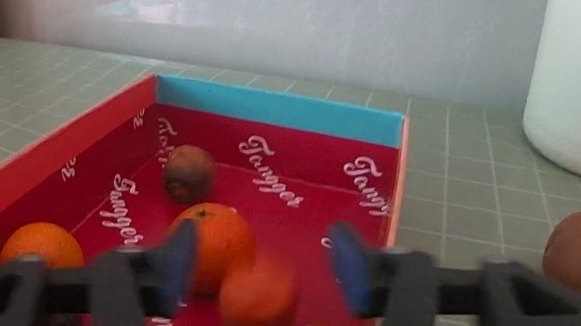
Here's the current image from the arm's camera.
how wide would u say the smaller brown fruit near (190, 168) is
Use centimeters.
I'd say 2.8 centimeters.
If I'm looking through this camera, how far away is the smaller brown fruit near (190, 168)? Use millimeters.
Approximately 254 millimeters.
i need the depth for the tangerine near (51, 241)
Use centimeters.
About 17.6 centimeters.
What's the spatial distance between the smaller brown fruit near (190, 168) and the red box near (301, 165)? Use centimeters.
Just about 7.2 centimeters.
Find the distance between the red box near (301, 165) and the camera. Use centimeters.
I'd say 28.7 centimeters.
